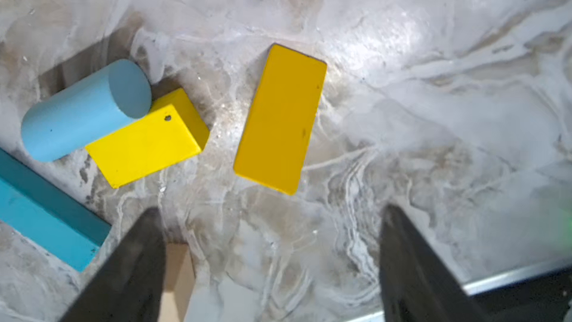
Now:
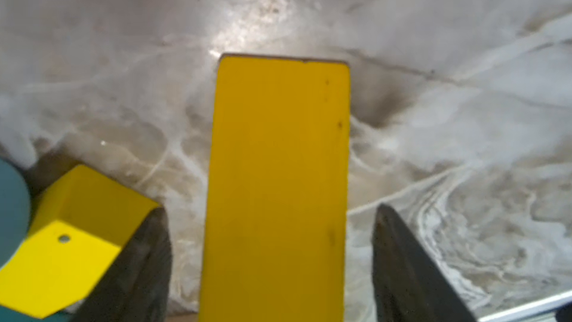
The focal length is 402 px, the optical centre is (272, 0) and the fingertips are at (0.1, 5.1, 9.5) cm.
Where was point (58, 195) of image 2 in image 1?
[169, 97]
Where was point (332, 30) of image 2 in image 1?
[323, 43]
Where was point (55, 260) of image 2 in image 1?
[152, 138]
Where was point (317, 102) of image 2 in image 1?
[309, 79]
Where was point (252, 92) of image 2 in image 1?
[283, 61]
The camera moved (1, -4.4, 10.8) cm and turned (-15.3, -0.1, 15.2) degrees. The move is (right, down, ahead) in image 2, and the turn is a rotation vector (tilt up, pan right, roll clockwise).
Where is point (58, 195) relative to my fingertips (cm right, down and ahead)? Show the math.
In image 1: (169, 97)
Lens distortion: small
With the camera's turn undone = (169, 97) rotated by (15.3, 0.1, -15.2) degrees = (187, 12)
Shift in y = 12 - 195 = -183 px
Pixels from centre = 12 - 0 = 12 px
Depth = (focal length * move down - pixels from centre * move ahead) / shift = (402 * (-4.4) - 12 * 10.8) / (-183) = (-1768.8 - 129.6) / (-183) = -1898.4 / (-183) = 10.4 cm
Right of the camera ≈ -5.6 cm
Down from the camera ≈ 4.7 cm
From the fingertips = (right, down, depth) - fingertips = (-5.6, 4.7, 10.4) - (0.1, 5.1, 9.5) = (-5.7, -0.4, 0.9) cm
Between the fingers? no
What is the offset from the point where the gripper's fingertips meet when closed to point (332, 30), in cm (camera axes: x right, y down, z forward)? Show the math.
In image 1: (323, 43)
Lens distortion: small
With the camera's turn undone = (323, 43) rotated by (15.3, 0.1, -15.2) degrees = (320, -79)
Shift in y = -79 - 30 = -109 px
Pixels from centre = -79 - 0 = -79 px
Depth = (focal length * move down - pixels from centre * move ahead) / shift = (402 * (-4.4) - (-79) * 10.8) / (-109) = (-1768.8 - (-853.2)) / (-109) = -915.6 / (-109) = 8.4 cm
Right of the camera = (x - centre x) * depth / focal length = (332 - 272) * 8.4 / 402 = 1.3 cm
Down from the camera = (y - centre y) * depth / focal length = (30 - 0) * 8.4 / 402 = 0.6 cm
From the fingertips = (right, down, depth) - fingertips = (1.3, 0.6, 8.4) - (0.1, 5.1, 9.5) = (1.2, -4.5, -1.1) cm
Between the fingers? no
